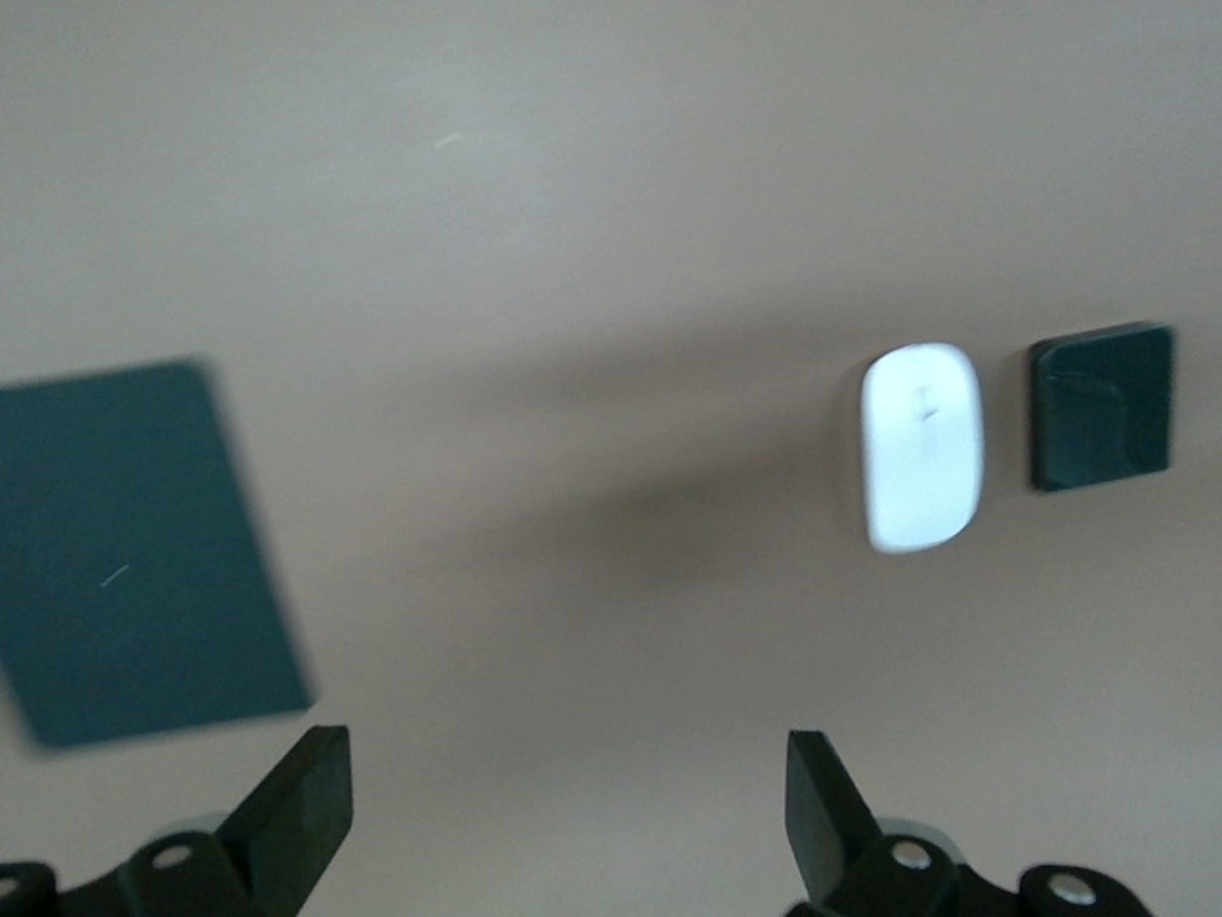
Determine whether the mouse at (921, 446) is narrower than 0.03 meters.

No.

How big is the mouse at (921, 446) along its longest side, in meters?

About 0.117 meters.

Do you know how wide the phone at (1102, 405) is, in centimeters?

About 8.0 centimeters.

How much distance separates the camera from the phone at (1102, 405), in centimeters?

About 40.2 centimeters.

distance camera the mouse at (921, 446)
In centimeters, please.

About 40.0 centimeters.

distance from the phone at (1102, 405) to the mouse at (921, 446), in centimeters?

About 10.3 centimeters.

